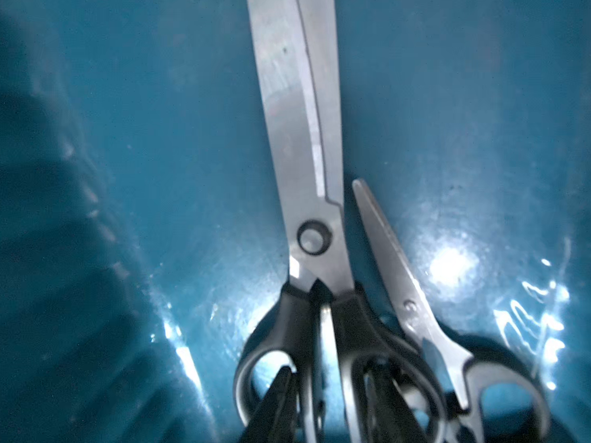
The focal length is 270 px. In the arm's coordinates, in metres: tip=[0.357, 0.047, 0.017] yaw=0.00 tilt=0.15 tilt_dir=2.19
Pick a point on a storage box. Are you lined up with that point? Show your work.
Storage box: pixel (54, 201)
Going straight down, the gripper lands at: (319, 382)
Gap right in the picture ≈ -0.071 m
Gap up in the picture ≈ 0.063 m
Picture right, in the arm's axes = (cos(yaw), sin(yaw)) = (cos(0.00), sin(0.00)) = (1.000, 0.000)
Picture up, in the arm's axes = (-sin(yaw), cos(yaw)) = (0.000, 1.000)
Move = gap right * picture right + gap up * picture up = -0.071 * (1.000, 0.000) + 0.063 * (0.000, 1.000) = (-0.071, 0.063) m
Target = tip + move = (0.357, 0.047) + (-0.071, 0.063) = (0.286, 0.110) m
Length of the move = sqrt((-0.071)^2 + 0.063^2) = 0.095 m
Lined up (within 0.02 m)? 0.095 >= 0.02, so no
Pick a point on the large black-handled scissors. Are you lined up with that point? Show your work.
Large black-handled scissors: pixel (303, 161)
Going straight down, the gripper lands at: (319, 382)
Gap right in the picture ≈ -0.004 m
Gap up in the picture ≈ 0.073 m
Picture right, in the arm's axes = (cos(yaw), sin(yaw)) = (cos(0.00), sin(0.00)) = (1.000, 0.000)
Picture up, in the arm's axes = (-sin(yaw), cos(yaw)) = (0.000, 1.000)
Move = gap right * picture right + gap up * picture up = -0.004 * (1.000, 0.000) + 0.073 * (0.000, 1.000) = (-0.004, 0.073) m
Target = tip + move = (0.357, 0.047) + (-0.004, 0.073) = (0.353, 0.120) m
Length of the move = sqrt((-0.004)^2 + 0.073^2) = 0.073 m
Lined up (within 0.02 m)? 0.073 >= 0.02, so no
